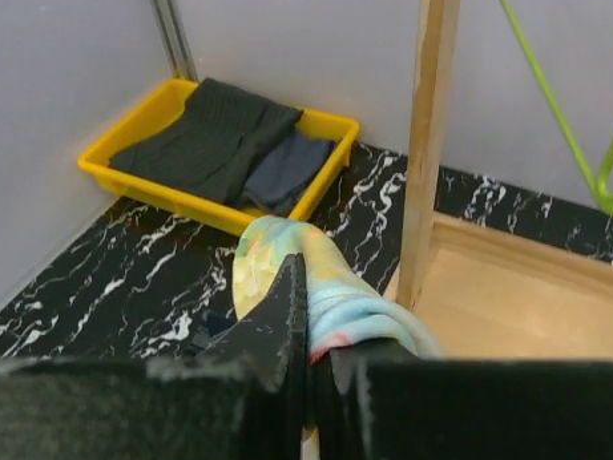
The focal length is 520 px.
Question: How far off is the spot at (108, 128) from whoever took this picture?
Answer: 82.9 centimeters

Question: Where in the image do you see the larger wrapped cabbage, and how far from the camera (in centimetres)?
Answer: Can't see any larger wrapped cabbage

